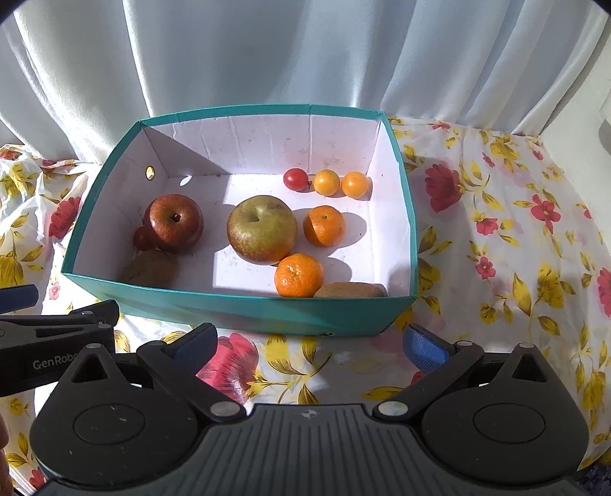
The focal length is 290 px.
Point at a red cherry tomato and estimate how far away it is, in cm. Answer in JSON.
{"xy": [296, 178], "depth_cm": 32.9}
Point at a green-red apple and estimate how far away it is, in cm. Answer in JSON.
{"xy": [262, 228], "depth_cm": 25.3}
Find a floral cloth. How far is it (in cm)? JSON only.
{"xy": [515, 247], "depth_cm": 31.1}
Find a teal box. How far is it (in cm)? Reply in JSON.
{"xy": [244, 305], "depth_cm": 18.5}
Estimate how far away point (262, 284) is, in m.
0.29
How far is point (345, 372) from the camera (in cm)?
24.9
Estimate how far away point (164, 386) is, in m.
0.06
